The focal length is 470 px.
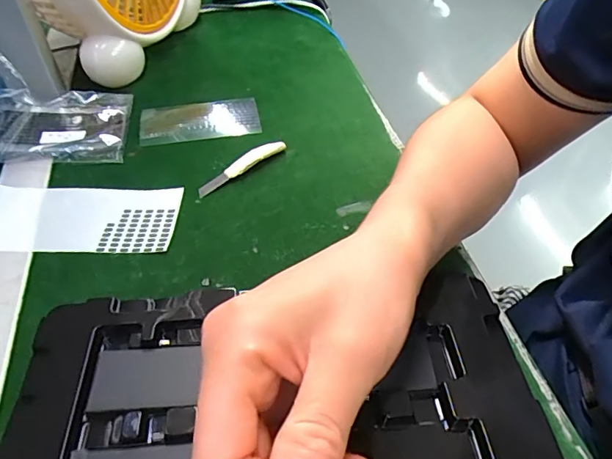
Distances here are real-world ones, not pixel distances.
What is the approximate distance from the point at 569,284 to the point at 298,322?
249mm

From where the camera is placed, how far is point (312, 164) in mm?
401

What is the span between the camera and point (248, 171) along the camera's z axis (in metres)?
0.386

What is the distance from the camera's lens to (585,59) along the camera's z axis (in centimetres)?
27.1

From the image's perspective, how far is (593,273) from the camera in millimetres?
322

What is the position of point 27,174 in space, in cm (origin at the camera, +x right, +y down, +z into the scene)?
(-22.3, -4.4, 37.9)

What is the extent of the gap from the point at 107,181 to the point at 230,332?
0.896ft

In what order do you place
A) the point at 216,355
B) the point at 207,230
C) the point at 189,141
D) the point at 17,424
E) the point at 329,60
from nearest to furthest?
the point at 216,355
the point at 17,424
the point at 207,230
the point at 189,141
the point at 329,60

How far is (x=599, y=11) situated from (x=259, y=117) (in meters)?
0.277

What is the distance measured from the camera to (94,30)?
1.434 feet

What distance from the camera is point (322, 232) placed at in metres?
0.345

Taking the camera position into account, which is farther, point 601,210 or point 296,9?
point 601,210

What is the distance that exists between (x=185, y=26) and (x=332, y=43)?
0.189 m

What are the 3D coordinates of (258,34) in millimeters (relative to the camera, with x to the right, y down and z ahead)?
(-57, -233, 565)

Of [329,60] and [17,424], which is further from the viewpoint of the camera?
[329,60]

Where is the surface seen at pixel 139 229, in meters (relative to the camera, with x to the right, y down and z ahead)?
(-0.121, 0.000, 0.346)

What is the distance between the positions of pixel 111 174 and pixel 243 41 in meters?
0.260

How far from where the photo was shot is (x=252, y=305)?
162 millimetres

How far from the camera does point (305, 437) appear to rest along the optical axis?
0.470 feet

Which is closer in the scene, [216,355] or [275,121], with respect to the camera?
[216,355]

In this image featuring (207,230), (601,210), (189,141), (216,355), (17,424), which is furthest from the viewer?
(601,210)

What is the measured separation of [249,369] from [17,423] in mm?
180

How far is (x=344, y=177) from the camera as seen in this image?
1.267 feet
